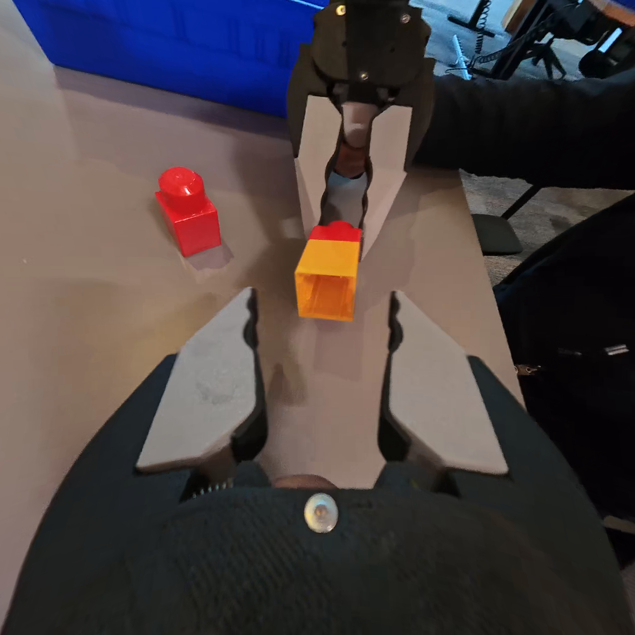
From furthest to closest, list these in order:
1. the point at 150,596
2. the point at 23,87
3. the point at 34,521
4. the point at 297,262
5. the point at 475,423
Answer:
1. the point at 23,87
2. the point at 297,262
3. the point at 34,521
4. the point at 475,423
5. the point at 150,596

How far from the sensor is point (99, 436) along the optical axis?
6.8 centimetres

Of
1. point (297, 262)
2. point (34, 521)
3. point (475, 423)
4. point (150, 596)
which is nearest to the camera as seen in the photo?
point (150, 596)

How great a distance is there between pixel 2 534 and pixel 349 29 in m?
0.334

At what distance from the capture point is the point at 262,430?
0.076m

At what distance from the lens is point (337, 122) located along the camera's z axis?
0.185m

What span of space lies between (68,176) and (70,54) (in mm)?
150

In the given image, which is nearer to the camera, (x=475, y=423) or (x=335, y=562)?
(x=335, y=562)

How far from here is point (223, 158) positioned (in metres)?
0.280

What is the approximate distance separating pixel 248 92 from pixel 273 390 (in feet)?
1.030

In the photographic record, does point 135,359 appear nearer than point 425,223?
Yes

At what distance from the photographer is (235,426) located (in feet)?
0.227

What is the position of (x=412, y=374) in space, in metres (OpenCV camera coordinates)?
(0.028, 0.017, 0.083)

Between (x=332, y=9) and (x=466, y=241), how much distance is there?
0.227m

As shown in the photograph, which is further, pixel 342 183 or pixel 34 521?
pixel 342 183

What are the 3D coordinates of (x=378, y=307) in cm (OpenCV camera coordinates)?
(5.4, -0.9, 24.2)

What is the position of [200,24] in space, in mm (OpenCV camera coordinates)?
(-103, -260, 252)

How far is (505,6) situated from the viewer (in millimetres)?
3194

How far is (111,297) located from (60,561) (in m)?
0.189

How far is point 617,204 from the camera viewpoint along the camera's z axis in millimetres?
324

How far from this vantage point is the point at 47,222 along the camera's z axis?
21.3 centimetres

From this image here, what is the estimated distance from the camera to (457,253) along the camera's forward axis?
0.292 metres

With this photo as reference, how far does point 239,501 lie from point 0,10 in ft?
1.792
